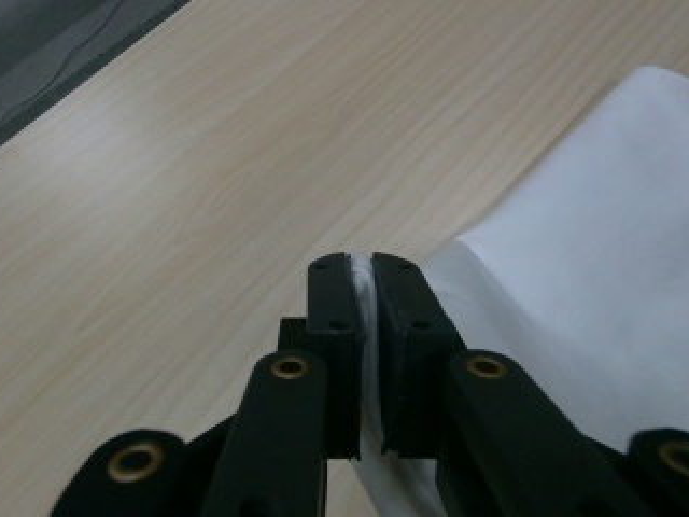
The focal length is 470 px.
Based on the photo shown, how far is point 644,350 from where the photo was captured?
0.697 ft

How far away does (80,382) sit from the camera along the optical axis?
24.2cm

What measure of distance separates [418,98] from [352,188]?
7.7 centimetres

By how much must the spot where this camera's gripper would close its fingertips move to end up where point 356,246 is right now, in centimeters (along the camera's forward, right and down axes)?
(14.3, 0.2, -1.4)

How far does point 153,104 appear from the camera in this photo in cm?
32.1

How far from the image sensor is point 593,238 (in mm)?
235

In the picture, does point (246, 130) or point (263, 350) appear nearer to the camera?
point (263, 350)

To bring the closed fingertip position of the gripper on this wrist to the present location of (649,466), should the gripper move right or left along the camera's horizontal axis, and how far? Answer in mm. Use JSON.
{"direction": "right", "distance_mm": 32}

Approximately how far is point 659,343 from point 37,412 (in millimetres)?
306

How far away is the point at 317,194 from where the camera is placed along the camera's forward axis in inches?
10.77

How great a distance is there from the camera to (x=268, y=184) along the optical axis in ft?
0.922

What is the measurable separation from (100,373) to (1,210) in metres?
0.147

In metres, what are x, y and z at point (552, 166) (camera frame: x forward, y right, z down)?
(0.260, 0.113, -0.050)

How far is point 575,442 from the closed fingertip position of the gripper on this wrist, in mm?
64

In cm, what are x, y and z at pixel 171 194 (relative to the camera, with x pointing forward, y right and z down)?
(28.6, -10.8, -4.0)

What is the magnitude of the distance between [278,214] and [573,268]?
157 mm

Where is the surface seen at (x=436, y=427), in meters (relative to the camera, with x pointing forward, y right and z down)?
(0.080, 0.015, 0.029)

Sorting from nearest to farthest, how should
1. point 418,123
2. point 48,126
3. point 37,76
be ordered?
1. point 418,123
2. point 48,126
3. point 37,76

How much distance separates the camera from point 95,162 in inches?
11.99

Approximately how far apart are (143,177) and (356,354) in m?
0.262

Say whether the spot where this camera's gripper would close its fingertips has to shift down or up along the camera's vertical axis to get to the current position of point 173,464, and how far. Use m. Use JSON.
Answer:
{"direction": "down", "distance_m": 0.017}

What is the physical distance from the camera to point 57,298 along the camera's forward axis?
0.867ft

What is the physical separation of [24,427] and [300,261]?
16.9 cm

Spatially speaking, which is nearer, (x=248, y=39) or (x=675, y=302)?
(x=675, y=302)

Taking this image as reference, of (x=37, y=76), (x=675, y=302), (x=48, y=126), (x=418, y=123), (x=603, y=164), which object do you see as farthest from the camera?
(x=37, y=76)

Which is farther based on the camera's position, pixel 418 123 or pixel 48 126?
pixel 48 126

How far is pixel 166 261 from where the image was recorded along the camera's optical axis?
266mm
